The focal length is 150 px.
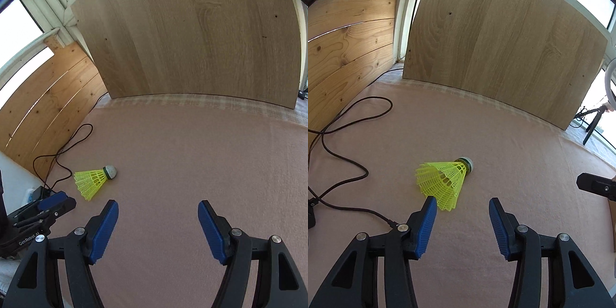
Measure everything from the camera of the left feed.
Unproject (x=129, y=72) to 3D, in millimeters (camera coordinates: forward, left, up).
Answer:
(368, 72, 235)

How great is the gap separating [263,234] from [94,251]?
200 millimetres

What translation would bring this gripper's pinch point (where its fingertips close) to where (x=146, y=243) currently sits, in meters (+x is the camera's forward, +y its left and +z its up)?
(0.062, 0.016, -0.087)

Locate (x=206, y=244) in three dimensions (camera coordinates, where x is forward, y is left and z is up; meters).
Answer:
(0.159, -0.069, -0.119)

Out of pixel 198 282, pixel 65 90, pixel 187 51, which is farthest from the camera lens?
pixel 65 90

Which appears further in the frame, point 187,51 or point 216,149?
point 187,51

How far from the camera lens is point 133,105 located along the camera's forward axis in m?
0.403

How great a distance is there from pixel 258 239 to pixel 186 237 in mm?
132

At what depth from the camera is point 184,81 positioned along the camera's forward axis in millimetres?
321

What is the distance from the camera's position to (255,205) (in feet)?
0.521

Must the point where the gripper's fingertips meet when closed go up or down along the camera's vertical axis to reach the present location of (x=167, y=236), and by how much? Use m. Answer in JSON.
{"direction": "down", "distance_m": 0.071}

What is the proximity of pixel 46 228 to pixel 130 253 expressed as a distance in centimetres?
13.1

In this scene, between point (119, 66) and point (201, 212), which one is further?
point (119, 66)

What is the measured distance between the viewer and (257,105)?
0.248 meters

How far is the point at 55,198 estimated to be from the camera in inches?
8.05

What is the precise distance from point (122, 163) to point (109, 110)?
0.229 meters

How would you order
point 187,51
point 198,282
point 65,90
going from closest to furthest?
point 198,282
point 187,51
point 65,90

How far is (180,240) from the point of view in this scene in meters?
0.175

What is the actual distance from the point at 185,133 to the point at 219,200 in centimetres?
14.3

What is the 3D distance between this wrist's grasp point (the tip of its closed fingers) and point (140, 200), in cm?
11.4

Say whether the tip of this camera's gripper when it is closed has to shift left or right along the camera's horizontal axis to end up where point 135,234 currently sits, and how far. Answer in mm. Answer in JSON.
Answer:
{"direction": "left", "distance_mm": 34}

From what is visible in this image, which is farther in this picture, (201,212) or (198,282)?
(198,282)

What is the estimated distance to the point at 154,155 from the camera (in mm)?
273

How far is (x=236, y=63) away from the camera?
0.727 ft

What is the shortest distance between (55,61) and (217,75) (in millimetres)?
500

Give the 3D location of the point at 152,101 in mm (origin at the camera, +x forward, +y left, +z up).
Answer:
(378, 6, 141)

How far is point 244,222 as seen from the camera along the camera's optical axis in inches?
6.03
